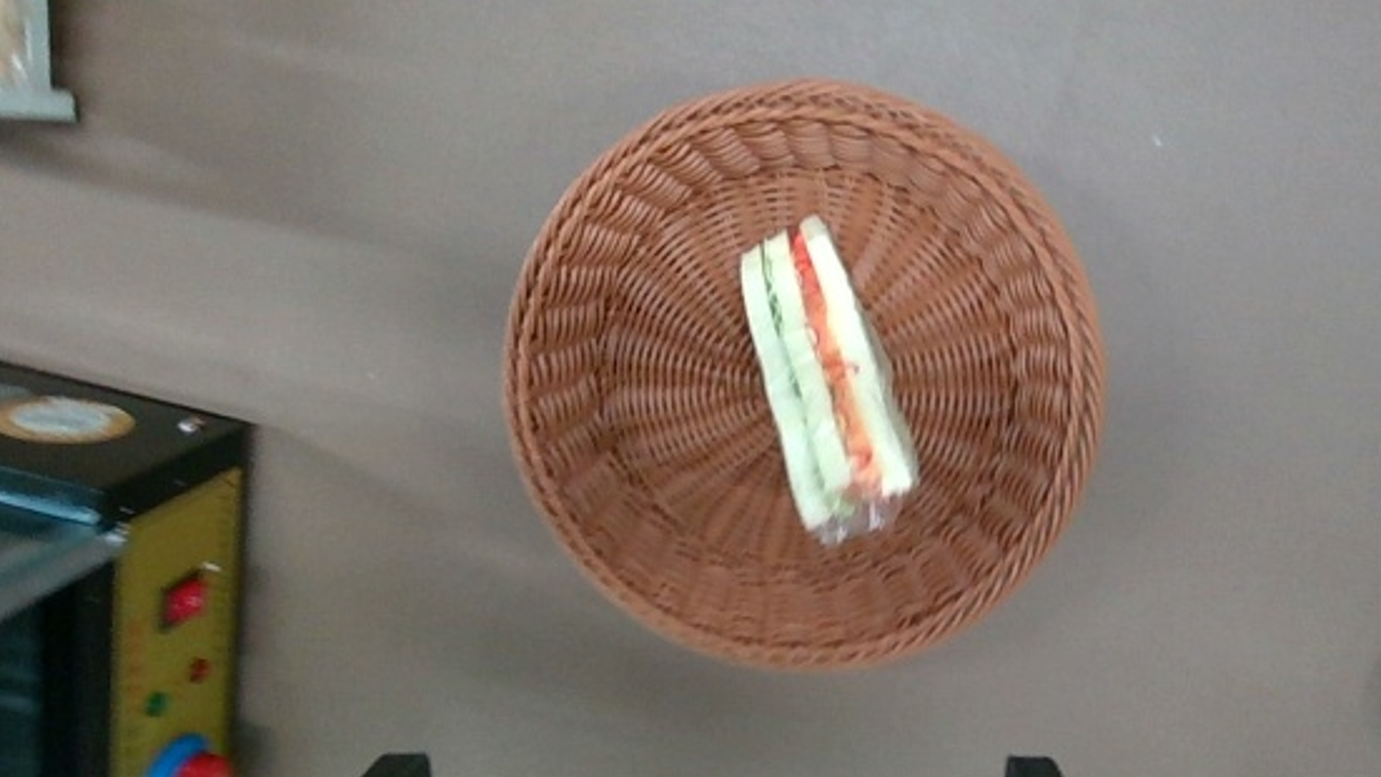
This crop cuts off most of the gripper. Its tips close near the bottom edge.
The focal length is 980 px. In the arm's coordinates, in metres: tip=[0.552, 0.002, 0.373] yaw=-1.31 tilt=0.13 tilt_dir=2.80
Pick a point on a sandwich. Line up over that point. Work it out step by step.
Sandwich: pixel (820, 377)
Spot straight below the gripper: (813, 408)
Error right in the picture ≈ 0.002 m
Error up in the picture ≈ 0.012 m
Picture right, in the arm's axes = (cos(yaw), sin(yaw)) = (cos(-1.31), sin(-1.31)) = (0.258, -0.966)
Picture up, in the arm's axes = (-sin(yaw), cos(yaw)) = (0.966, 0.258)
Move = error right × picture right + error up × picture up = 0.002 × (0.258, -0.966) + 0.012 × (0.966, 0.258) = (0.012, 0.001) m
Target = tip + move = (0.552, 0.002) + (0.012, 0.001) = (0.564, 0.003) m
Length of the move = √(0.012² + 0.001²) = 0.012 m
Lined up before moving (within 0.02 m)? 0.012 < 0.02, so yes
